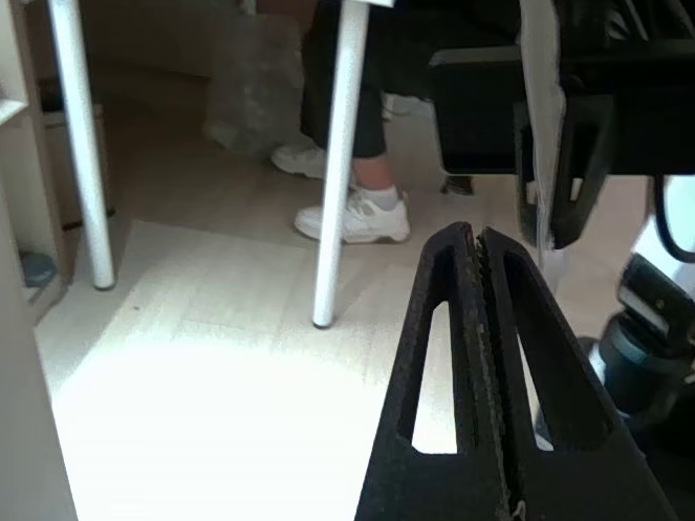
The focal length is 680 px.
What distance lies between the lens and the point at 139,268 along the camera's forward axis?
157.0cm

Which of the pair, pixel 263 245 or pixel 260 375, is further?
pixel 263 245

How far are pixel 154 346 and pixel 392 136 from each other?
1093 mm

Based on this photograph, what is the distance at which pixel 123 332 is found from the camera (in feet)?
4.619

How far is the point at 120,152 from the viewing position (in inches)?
76.44

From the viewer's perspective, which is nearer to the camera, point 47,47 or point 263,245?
point 47,47

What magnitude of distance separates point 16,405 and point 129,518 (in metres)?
0.660

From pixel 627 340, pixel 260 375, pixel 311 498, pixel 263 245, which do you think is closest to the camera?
pixel 627 340

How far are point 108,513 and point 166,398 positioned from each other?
0.785ft

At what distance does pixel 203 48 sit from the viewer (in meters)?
2.213

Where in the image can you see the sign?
[541, 98]

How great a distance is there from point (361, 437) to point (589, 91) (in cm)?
107.8

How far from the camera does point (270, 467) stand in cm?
119.1

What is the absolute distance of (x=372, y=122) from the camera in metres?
1.558

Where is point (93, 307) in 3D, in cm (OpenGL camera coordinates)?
(-51.3, -9.8, -146.1)

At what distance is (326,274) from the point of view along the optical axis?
4.582ft

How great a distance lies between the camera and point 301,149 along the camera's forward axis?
192.9 cm

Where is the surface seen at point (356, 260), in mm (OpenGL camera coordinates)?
(32, -1, -1672)
